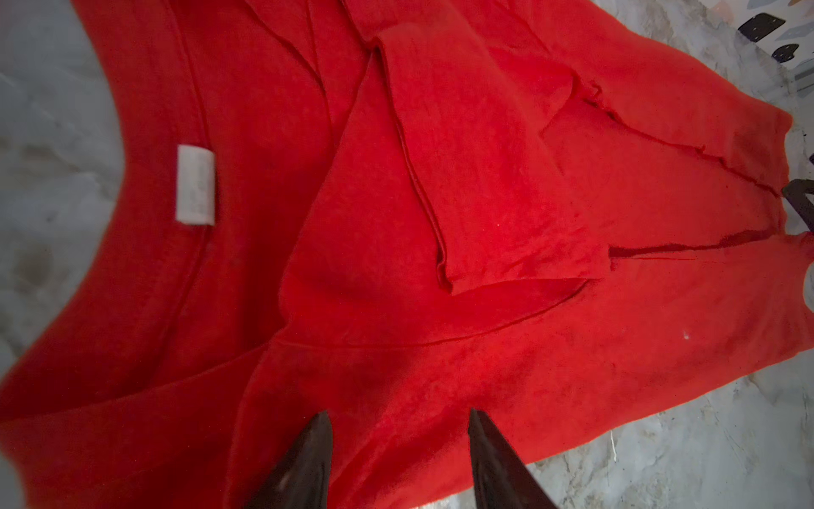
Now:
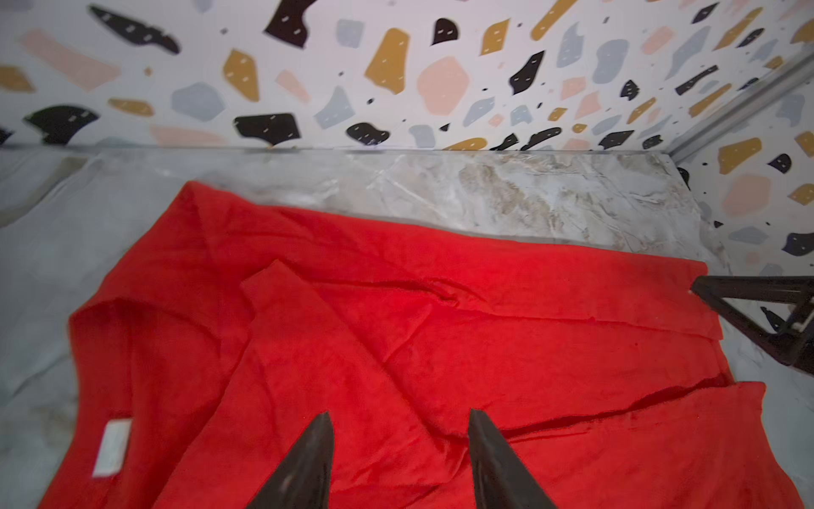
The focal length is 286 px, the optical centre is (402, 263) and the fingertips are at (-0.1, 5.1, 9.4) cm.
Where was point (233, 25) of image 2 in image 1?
out of view
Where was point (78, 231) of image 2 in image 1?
out of view
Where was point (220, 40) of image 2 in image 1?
out of view
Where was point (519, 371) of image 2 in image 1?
[638, 192]
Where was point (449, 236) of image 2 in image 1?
[600, 16]
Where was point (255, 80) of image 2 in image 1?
out of view
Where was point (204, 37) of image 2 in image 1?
out of view
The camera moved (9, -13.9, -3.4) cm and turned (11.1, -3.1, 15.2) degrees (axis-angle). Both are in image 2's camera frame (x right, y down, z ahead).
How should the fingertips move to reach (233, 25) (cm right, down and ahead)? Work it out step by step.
In image 1: out of view, so can't triangulate
Estimated depth: about 20.1 cm
Right of the camera: about -11.9 cm
Down from the camera: about -15.7 cm
From the fingertips = (right, down, depth) - fingertips = (-11.9, -15.7, 20.1) - (-0.1, 5.1, 9.4) = (-11.8, -20.8, 10.7) cm
Between the fingers? no
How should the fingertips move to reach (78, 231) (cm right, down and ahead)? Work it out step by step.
In image 1: out of view, so can't triangulate
Estimated depth: about 20.4 cm
Right of the camera = (x - centre x) * depth / focal length = (78 - 402) * 20.4 / 286 = -23.1 cm
Down from the camera = (y - centre y) * depth / focal length = (231 - 263) * 20.4 / 286 = -2.3 cm
From the fingertips = (right, down, depth) - fingertips = (-23.1, -2.3, 20.4) - (-0.1, 5.1, 9.4) = (-23.0, -7.4, 11.0) cm
Between the fingers? no
